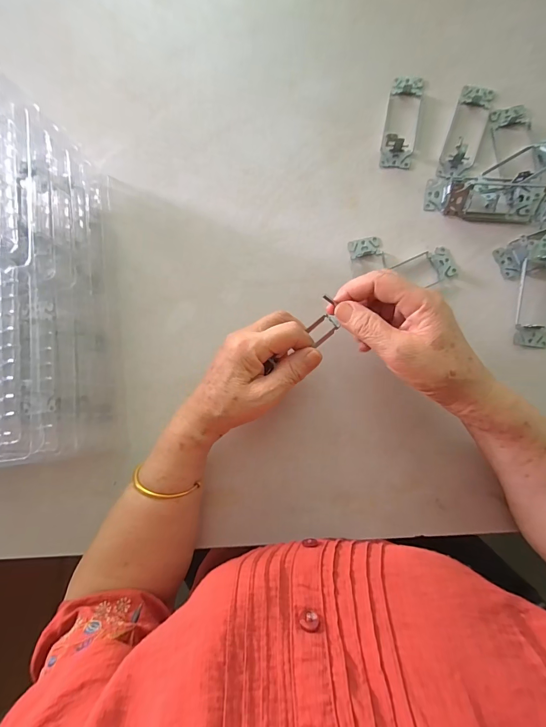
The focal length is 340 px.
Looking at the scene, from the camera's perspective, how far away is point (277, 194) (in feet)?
1.309

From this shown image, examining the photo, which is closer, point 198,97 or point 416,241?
point 416,241

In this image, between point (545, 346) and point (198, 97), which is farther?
point (198, 97)

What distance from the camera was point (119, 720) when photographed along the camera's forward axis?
200 millimetres

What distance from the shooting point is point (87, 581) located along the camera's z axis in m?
0.320

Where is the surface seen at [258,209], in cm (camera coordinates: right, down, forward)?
(-1.7, -17.9, 40.0)

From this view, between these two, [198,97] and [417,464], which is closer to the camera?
[417,464]

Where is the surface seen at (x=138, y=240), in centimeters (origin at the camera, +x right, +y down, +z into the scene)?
(-16.3, -14.9, 41.8)

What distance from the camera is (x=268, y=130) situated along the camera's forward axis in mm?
405

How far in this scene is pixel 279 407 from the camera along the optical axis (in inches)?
15.07

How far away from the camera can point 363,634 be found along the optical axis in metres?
0.211

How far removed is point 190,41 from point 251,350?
423 millimetres

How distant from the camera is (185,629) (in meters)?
0.230

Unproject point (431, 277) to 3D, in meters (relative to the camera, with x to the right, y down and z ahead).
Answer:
(0.168, -0.092, 0.365)

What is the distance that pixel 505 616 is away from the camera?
0.208 meters

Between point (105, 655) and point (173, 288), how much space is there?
338 millimetres

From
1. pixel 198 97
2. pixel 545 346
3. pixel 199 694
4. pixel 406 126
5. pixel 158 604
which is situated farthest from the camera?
pixel 198 97

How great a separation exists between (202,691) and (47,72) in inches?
26.54

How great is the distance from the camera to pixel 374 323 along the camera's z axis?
27.9cm

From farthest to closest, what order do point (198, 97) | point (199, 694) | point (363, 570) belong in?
point (198, 97) > point (363, 570) > point (199, 694)

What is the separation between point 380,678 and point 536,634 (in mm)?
97

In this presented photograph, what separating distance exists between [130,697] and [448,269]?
1.433 feet

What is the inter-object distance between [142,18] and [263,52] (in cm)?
16.9
